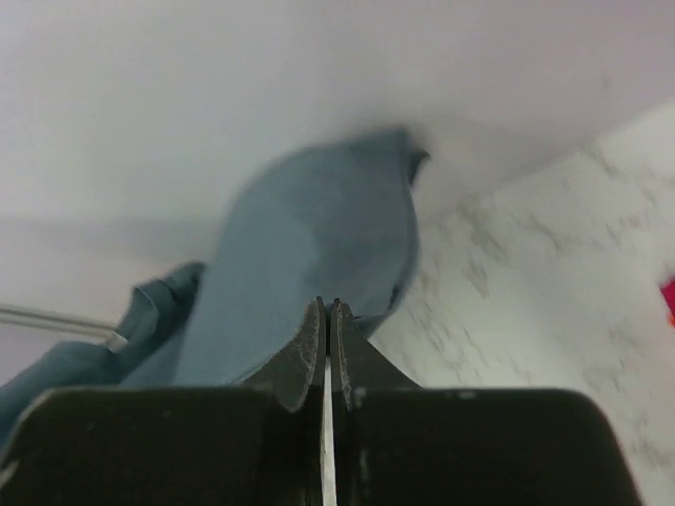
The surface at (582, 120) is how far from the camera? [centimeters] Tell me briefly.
About 45 cm from the camera.

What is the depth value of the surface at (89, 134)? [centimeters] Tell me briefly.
About 43 cm from the camera.

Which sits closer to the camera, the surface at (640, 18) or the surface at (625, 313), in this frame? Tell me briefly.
The surface at (640, 18), it seems.

